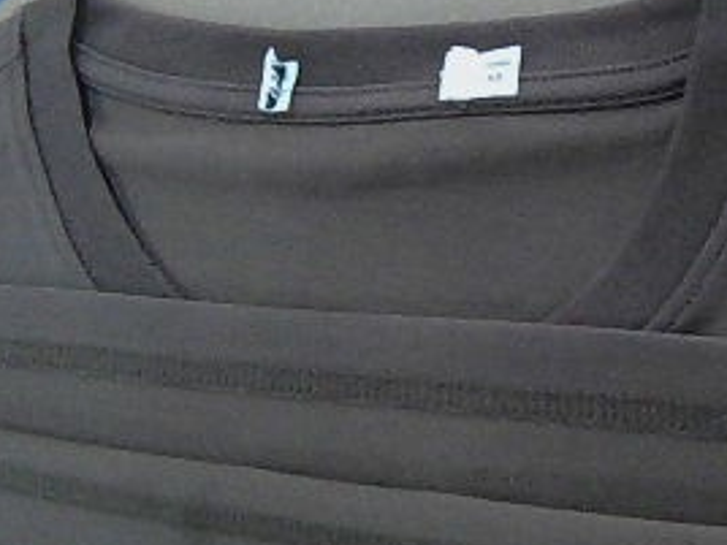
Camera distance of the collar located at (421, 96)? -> Around 29.6cm
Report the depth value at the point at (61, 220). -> Around 34.3cm
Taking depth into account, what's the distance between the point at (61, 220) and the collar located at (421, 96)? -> Around 10.6cm
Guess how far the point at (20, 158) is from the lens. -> Around 35.0cm
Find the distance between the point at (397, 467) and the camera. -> Around 28.3cm
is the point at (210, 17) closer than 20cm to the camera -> No
